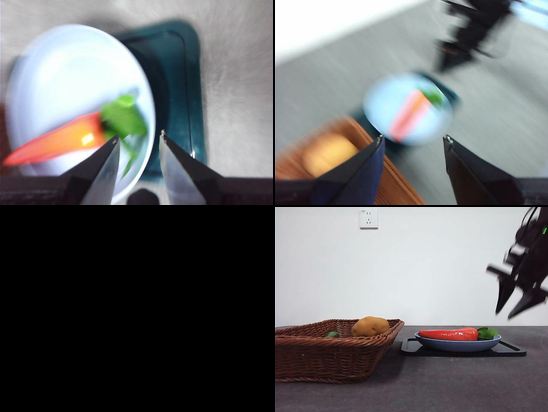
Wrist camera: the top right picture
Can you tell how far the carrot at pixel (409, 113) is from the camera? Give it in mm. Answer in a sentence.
In this image, the depth of the carrot at pixel (409, 113) is roughly 496 mm.
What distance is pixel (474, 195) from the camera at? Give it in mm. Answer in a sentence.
In this image, the depth of pixel (474, 195) is roughly 85 mm.
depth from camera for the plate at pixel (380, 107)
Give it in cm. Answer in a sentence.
In camera coordinates, the plate at pixel (380, 107) has a depth of 51.1 cm.
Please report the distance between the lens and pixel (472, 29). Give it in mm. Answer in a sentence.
The estimated depth of pixel (472, 29) from the camera is 419 mm.
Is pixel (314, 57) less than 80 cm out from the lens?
yep
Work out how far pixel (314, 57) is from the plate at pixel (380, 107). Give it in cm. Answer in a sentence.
Measured point to point, pixel (314, 57) and the plate at pixel (380, 107) are 33.0 cm apart.
